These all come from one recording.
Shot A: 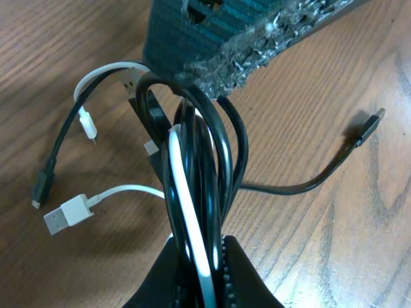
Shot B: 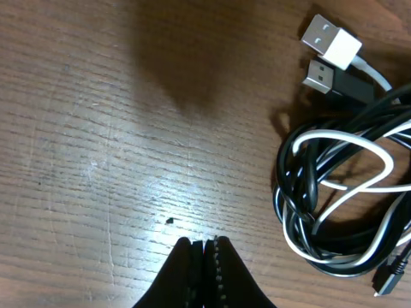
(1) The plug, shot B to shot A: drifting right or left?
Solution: left
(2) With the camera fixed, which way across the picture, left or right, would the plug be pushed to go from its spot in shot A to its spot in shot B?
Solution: right
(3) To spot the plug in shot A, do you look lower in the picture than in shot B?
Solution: yes
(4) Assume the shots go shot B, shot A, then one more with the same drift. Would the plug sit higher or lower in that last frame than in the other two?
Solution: lower
